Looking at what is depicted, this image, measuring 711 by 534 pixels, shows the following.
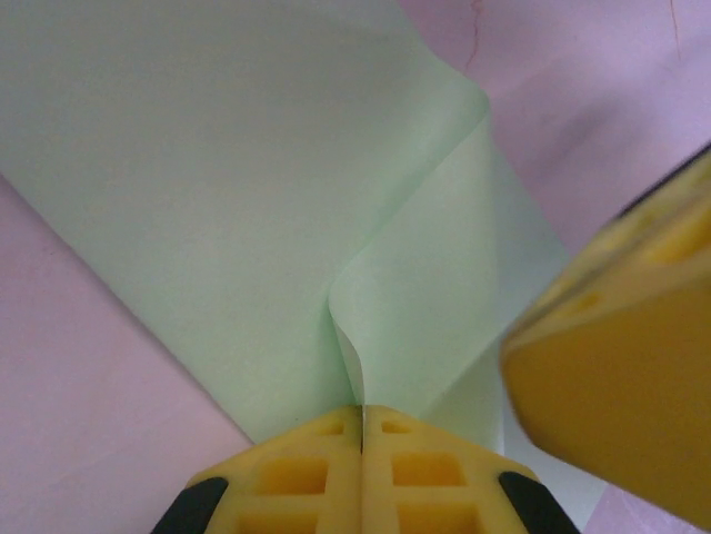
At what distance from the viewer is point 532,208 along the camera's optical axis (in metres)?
0.129

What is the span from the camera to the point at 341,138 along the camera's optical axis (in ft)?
0.343

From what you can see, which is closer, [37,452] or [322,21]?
[37,452]

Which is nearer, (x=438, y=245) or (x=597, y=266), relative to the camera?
(x=597, y=266)

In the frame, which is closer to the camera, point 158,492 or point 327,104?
point 158,492

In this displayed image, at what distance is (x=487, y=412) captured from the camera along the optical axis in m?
0.112

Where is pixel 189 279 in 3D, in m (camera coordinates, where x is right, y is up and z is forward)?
(-0.033, -0.003, 0.086)

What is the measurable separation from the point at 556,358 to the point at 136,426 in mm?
72

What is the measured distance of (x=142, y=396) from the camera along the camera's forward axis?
0.080 meters

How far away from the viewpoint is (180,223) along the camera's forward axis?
8.7cm

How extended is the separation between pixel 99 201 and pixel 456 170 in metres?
0.085

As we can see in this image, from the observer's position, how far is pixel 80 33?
8.3 centimetres

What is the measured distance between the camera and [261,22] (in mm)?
99

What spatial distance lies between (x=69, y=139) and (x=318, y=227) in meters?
0.051

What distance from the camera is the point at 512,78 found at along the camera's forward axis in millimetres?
132

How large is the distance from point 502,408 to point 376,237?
0.056 metres

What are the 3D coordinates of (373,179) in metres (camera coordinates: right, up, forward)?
(0.004, 0.021, 0.107)
